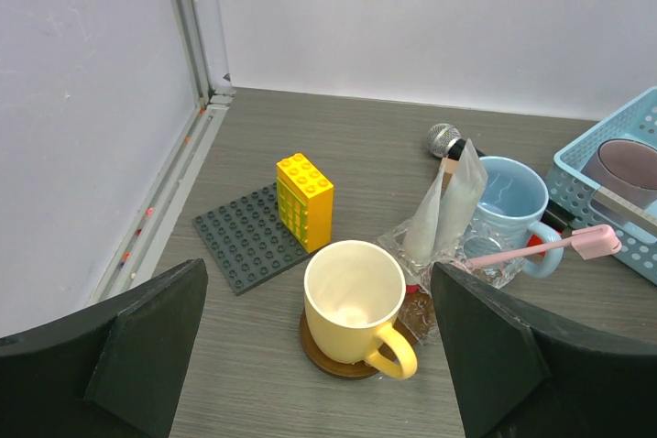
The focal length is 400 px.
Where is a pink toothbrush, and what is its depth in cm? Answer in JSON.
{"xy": [595, 242], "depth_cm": 29.1}
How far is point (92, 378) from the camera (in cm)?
7.6
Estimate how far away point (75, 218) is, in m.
0.445
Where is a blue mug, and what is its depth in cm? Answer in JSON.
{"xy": [509, 197], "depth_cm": 46.1}
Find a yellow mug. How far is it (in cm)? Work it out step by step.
Location: (354, 297)
Edges: (346, 240), (364, 362)
Apparent size = √((364 − 346)² + (362 − 240)²) = 123 px
Actual size ≈ 10.9 cm
Depth = focal length × actual size ÷ apparent size = 400 × 10.9 ÷ 123 = 35.4 cm
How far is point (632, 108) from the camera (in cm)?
58.5
